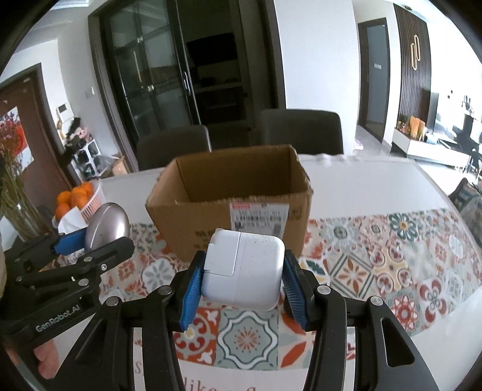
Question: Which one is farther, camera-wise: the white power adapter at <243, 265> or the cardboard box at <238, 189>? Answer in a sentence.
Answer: Seen from the camera, of the white power adapter at <243, 265> and the cardboard box at <238, 189> the further one is the cardboard box.

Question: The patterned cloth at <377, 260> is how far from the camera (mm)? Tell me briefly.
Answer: The depth of the patterned cloth at <377, 260> is 281 mm.

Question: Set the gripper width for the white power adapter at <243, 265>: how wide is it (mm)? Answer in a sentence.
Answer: For the white power adapter at <243, 265>, the width is 42 mm.

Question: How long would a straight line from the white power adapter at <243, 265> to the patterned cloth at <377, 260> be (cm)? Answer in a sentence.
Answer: The 3D distance between the white power adapter at <243, 265> and the patterned cloth at <377, 260> comes to 32.6 cm.

